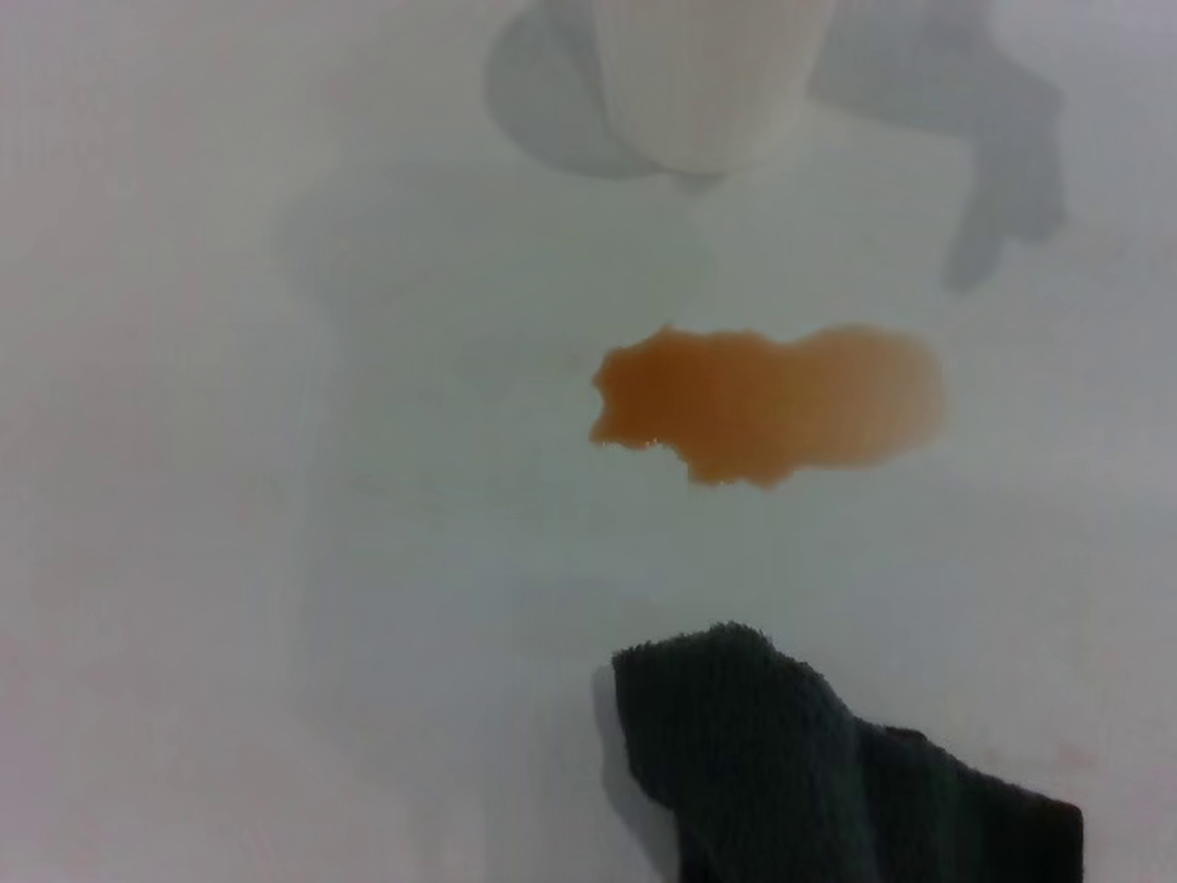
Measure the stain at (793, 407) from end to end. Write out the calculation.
True span ~ 7.9 cm
Edge pixels: (604, 407), (944, 407)
Span in the image = 944 - 604 = 340 px
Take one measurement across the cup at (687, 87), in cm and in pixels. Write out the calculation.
True span ~ 5.0 cm
Edge pixels: (604, 87), (804, 87)
Span in the image = 804 - 604 = 200 px
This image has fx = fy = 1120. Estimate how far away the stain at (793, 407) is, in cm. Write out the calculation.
Depth = focal length * true span / span in the image = 1120 * 7.9 / 340 = 26.0 cm
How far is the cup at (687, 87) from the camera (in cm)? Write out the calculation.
Depth = focal length * true span / span in the image = 1120 * 5.0 / 200 = 28.0 cm
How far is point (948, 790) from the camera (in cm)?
20.8
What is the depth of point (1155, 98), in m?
0.308
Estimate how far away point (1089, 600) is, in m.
0.239
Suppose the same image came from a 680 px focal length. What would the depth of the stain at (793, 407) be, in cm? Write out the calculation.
Depth = focal length * true span / span in the image = 680 * 7.9 / 340 = 15.8 cm
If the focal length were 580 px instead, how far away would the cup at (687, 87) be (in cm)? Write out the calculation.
Depth = focal length * true span / span in the image = 580 * 5.0 / 200 = 14.5 cm
